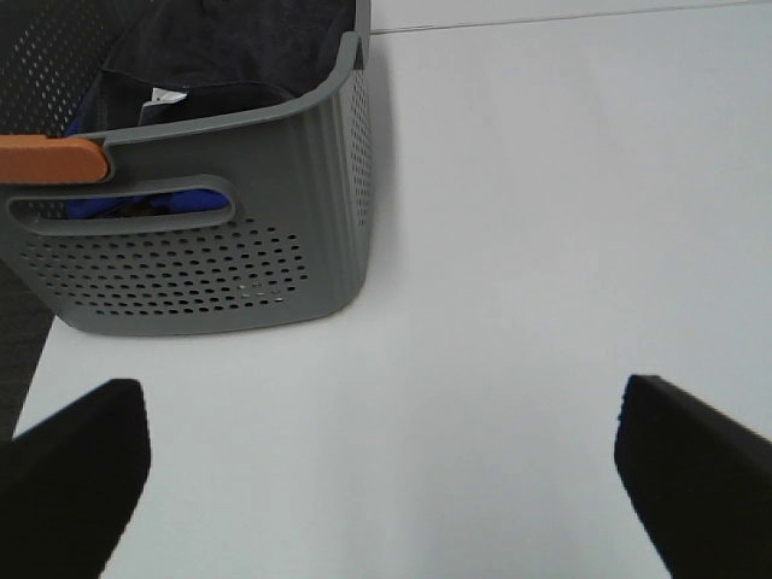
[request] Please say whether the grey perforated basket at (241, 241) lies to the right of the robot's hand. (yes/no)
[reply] no
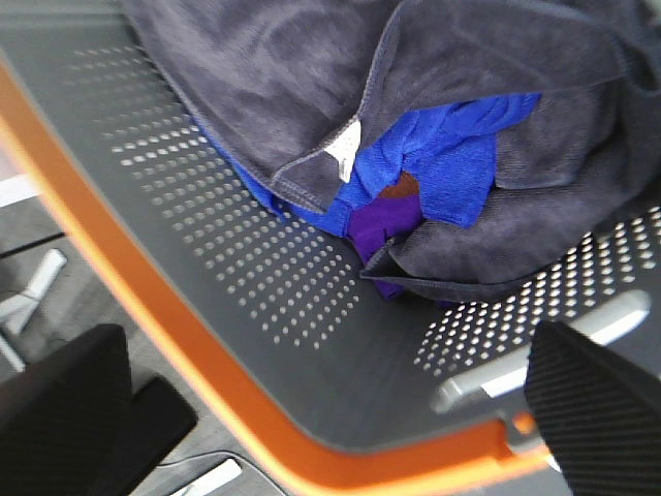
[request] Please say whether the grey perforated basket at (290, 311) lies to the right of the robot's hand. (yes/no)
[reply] no
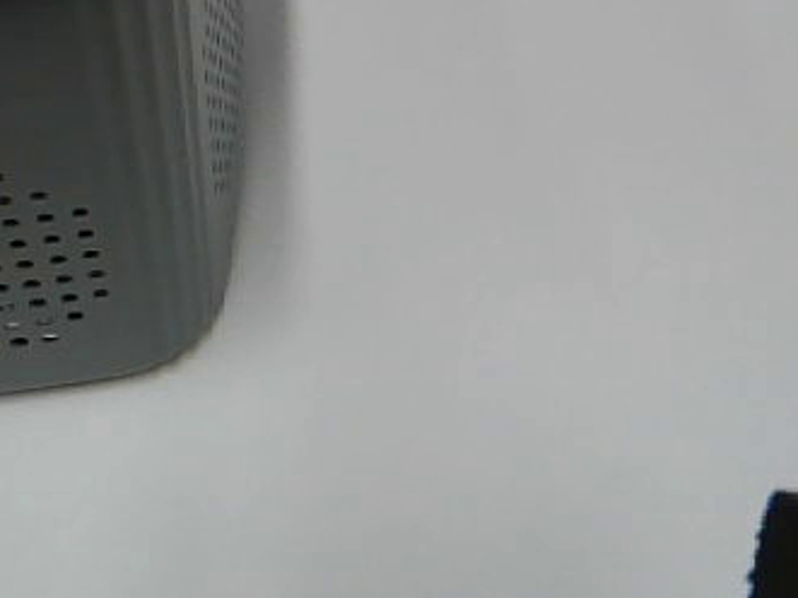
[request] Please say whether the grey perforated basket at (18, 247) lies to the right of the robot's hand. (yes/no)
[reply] no
